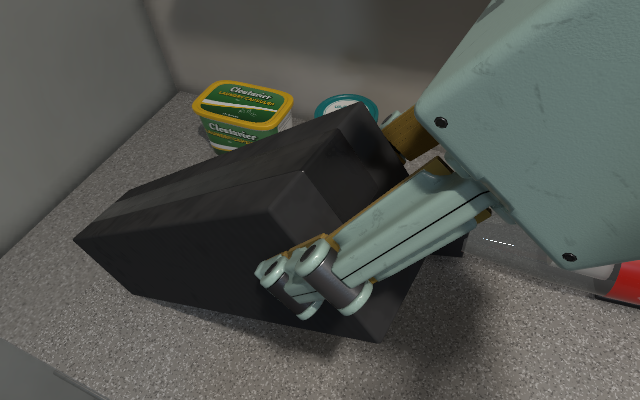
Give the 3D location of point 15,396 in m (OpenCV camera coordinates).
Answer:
(-0.613, 0.396, 0.868)

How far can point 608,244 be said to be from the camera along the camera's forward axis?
0.422 feet

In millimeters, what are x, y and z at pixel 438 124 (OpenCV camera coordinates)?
(36, -23, 131)

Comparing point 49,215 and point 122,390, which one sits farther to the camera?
point 49,215

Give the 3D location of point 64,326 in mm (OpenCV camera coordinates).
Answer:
(-388, 192, 654)

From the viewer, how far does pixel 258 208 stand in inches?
9.84

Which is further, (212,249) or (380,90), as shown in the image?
(380,90)

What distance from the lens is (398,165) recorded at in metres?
0.317

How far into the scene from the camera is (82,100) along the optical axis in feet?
2.707

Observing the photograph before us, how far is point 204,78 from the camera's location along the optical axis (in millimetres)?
980

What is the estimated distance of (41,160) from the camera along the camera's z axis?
0.782m

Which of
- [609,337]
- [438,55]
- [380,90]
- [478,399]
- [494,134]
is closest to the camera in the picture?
[494,134]

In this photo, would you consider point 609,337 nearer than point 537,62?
No

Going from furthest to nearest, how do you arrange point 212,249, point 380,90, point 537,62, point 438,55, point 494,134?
1. point 380,90
2. point 438,55
3. point 212,249
4. point 494,134
5. point 537,62

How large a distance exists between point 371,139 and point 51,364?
59.4 cm

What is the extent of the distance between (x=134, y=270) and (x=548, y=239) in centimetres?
51.3

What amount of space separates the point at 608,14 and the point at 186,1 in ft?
2.916

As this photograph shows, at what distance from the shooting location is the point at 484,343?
0.587 m

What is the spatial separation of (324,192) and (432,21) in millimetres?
509

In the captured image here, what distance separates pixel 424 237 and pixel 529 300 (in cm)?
54.1

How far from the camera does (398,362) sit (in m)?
0.579

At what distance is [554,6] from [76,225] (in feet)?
2.807

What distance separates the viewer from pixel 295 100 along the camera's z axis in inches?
35.75
